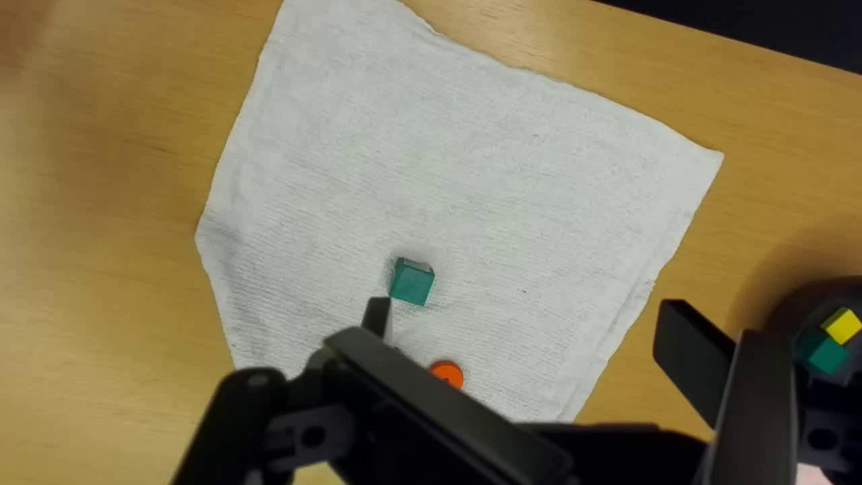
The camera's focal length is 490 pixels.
> To be placed on the towel near 414,152, does the green block near 414,273 have to go down or up in the frame? Format: JSON
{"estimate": "up"}
> Based on the photo, is the green block near 414,273 narrow enough to grip with fingers that open to 1.5cm? Format: JSON
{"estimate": false}
